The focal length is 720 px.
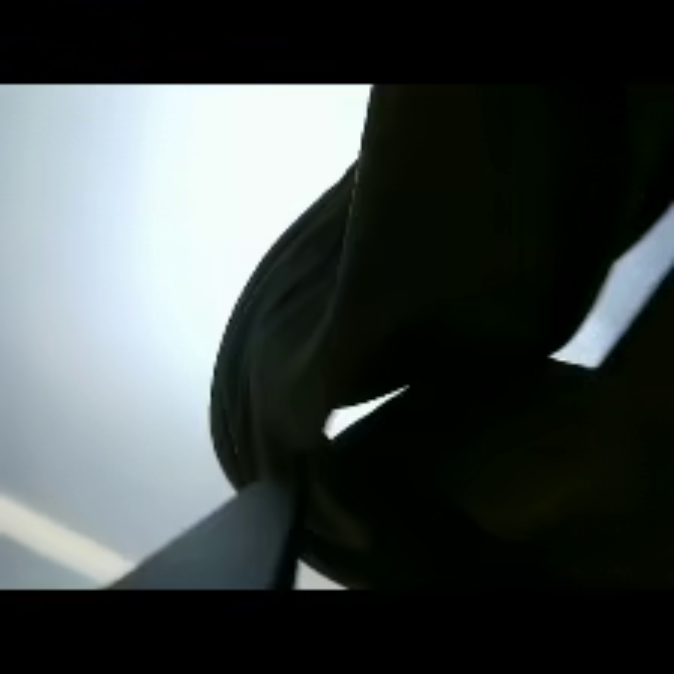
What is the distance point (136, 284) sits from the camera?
37.1cm

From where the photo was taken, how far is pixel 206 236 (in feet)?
1.161

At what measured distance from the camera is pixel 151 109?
13.46 inches

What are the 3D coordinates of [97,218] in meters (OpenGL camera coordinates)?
(-0.110, 0.066, -0.367)

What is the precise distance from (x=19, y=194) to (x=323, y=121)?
0.166 m

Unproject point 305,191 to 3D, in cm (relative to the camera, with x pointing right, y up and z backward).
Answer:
(-0.4, 7.3, -33.4)

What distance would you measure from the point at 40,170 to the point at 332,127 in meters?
0.154

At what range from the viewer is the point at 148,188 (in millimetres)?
355

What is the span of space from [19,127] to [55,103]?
2.4cm

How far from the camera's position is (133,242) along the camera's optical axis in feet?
1.198

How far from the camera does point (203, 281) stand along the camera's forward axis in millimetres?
360

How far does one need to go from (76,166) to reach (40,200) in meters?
0.028

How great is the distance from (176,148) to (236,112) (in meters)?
0.036

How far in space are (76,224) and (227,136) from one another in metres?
0.095

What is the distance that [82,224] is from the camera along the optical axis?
369 mm

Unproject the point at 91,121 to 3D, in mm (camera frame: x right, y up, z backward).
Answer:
(-108, 111, -352)

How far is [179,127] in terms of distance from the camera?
0.341 m

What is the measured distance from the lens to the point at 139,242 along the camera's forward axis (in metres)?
0.364
